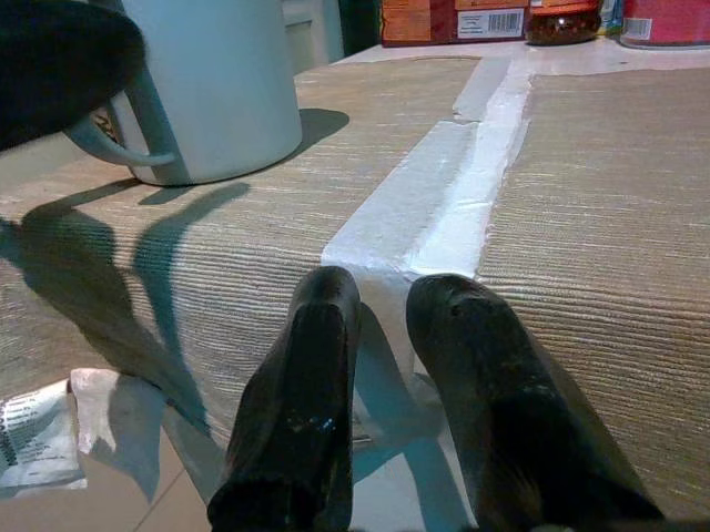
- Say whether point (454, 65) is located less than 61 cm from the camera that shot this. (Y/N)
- Y
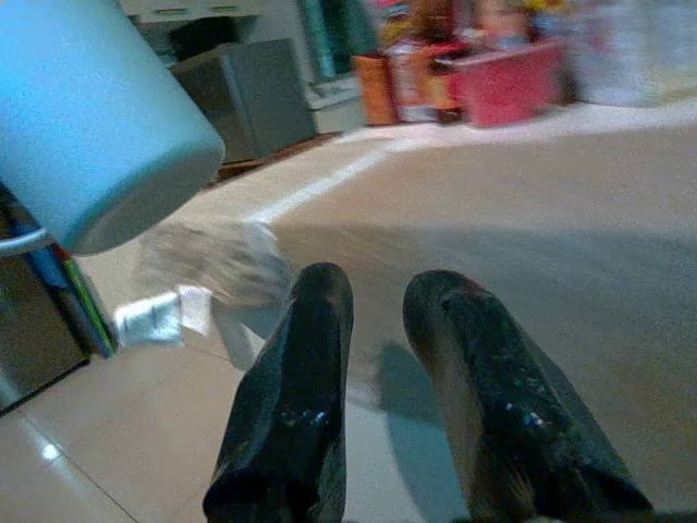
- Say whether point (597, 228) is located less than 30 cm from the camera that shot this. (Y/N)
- Y
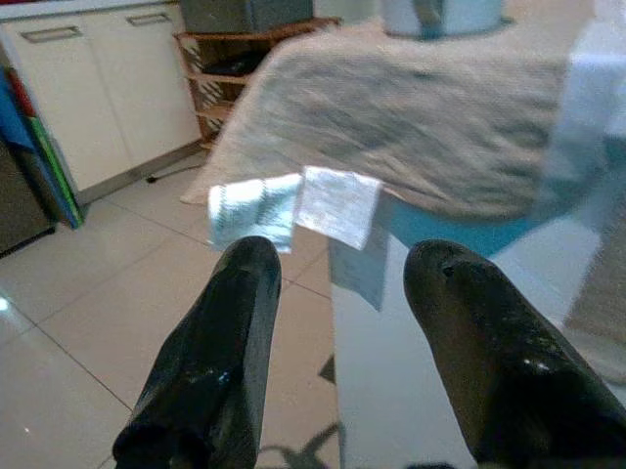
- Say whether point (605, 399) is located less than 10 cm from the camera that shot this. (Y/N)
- Y
